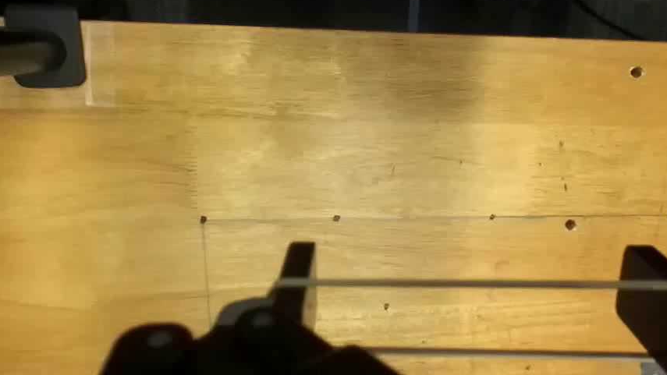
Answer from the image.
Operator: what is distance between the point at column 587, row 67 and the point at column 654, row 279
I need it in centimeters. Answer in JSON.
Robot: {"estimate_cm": 34.6}
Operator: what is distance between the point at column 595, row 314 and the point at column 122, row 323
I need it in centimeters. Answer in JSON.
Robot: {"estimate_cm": 39.8}
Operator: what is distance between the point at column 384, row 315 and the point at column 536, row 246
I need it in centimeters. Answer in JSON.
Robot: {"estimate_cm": 14.0}
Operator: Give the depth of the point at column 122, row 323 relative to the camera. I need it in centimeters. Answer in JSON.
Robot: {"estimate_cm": 46.2}
